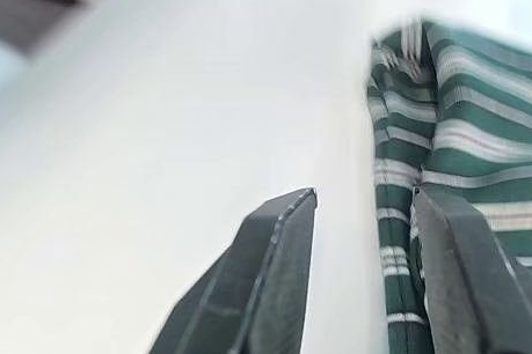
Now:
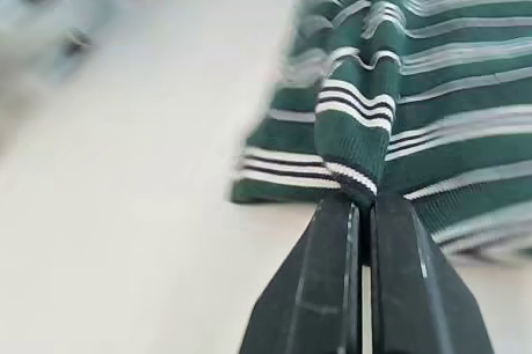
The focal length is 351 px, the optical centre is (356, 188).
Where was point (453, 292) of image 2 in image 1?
on the gripper
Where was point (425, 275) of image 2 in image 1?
on the gripper
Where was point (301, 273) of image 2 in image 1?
on the gripper
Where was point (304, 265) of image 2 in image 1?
on the gripper
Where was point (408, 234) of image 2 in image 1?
on the gripper
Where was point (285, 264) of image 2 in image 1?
on the gripper
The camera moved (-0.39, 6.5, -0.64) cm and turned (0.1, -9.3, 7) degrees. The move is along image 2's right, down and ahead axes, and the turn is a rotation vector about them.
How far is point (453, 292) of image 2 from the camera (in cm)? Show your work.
Match in image 1: it moves with the camera, so can't triangulate
Depth by eye ≈ 6.0 cm
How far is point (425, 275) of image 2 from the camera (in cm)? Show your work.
Match in image 1: it moves with the camera, so can't triangulate
Depth by eye ≈ 6.0 cm
